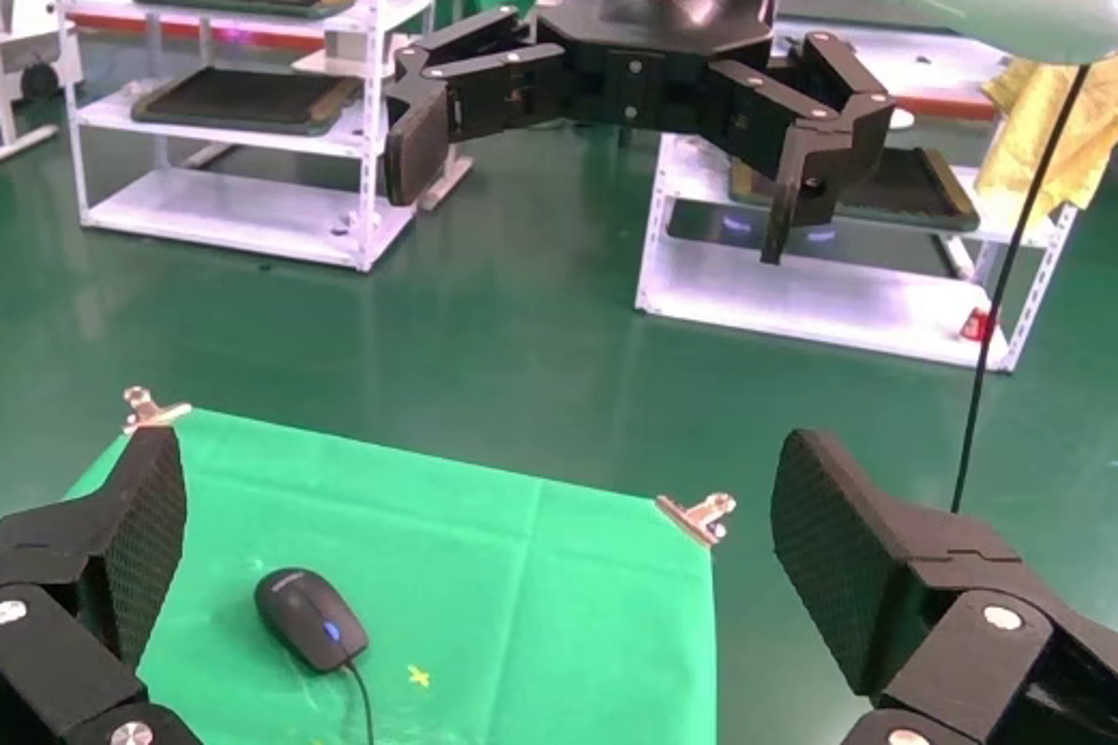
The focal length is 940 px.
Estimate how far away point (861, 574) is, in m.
0.126
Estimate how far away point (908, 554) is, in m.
0.118
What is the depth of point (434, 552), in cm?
79.8
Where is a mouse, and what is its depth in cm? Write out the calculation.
Pixel: (307, 615)
Edges: (273, 572), (346, 664)
Size in the image = sqrt((346 - 273)**2 + (664 - 572)**2) = 117 px
Physical size ~ 9.2 cm
Distance from the camera = focal length * physical size / size in the image = 940 * 9.2 / 117 = 73.9 cm
